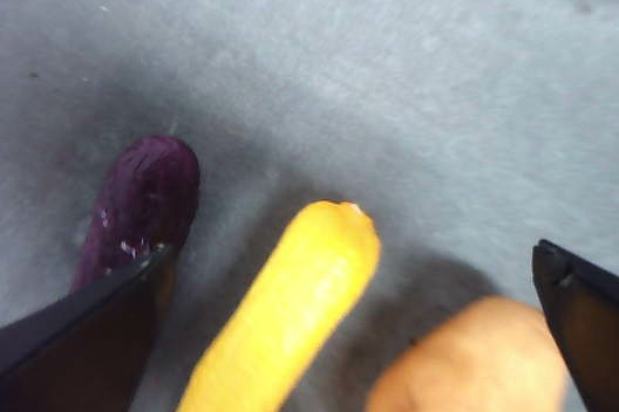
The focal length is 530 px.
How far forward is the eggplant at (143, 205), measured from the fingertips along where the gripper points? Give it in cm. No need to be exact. ~10 cm
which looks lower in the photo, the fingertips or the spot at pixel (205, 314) the spot at pixel (205, 314)
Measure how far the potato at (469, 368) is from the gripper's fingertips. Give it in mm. ~77 mm
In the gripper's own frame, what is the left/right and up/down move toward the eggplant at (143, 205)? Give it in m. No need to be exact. 0.10 m to the left, 0.03 m down
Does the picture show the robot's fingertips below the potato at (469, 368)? no
